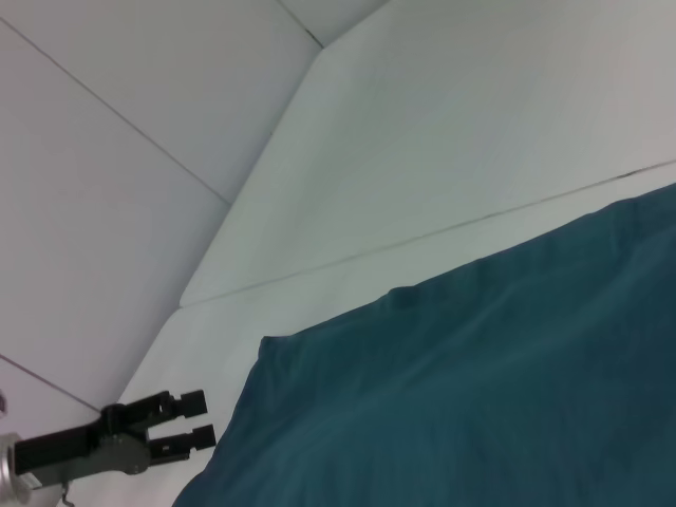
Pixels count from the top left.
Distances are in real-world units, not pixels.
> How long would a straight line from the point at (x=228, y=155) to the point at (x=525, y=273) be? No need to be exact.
741 mm.
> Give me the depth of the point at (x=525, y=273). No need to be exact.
442 mm.
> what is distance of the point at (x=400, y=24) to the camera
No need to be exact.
983 mm.
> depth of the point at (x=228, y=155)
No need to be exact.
1085 mm.
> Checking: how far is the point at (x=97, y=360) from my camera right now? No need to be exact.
907 mm.
